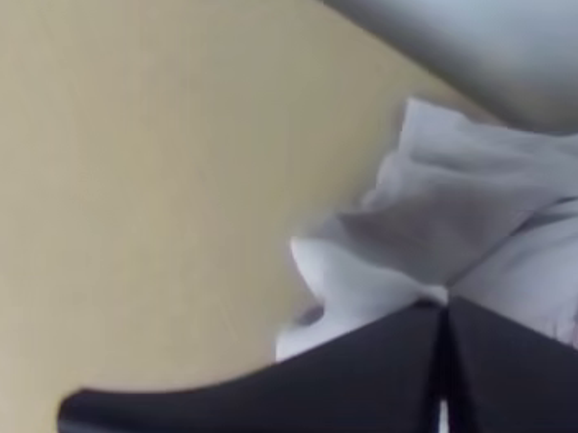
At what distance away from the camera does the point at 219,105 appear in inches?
15.93

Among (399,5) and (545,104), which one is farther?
(545,104)

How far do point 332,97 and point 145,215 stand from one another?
197 mm

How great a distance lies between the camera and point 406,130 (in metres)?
0.478

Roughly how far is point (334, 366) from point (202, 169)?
32.5 centimetres

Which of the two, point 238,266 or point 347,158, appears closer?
point 238,266

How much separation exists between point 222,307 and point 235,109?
145 millimetres

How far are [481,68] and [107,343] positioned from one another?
66.0 cm

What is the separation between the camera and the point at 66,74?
13.71 inches

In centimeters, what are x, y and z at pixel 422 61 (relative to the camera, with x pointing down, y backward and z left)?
(-22.6, -78.4, -19.0)

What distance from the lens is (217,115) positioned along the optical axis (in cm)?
40.0

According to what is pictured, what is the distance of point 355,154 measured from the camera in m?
0.459

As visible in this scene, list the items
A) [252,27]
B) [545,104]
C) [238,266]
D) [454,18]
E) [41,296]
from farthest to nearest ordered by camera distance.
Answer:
[545,104] → [454,18] → [252,27] → [238,266] → [41,296]

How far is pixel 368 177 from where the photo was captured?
17.98 inches

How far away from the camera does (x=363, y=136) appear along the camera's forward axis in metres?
0.468

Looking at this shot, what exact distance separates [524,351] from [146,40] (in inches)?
14.76

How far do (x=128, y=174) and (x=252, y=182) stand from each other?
3.54 inches

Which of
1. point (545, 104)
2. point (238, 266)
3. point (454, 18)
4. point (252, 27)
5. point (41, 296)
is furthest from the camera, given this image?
point (545, 104)

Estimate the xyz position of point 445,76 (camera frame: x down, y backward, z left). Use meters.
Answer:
(-0.209, -0.799, -0.229)

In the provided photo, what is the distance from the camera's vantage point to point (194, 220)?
368mm

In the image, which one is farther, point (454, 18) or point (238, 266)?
point (454, 18)

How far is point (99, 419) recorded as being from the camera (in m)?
0.046

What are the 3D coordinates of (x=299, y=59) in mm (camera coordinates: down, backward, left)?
(-129, -459, -6)
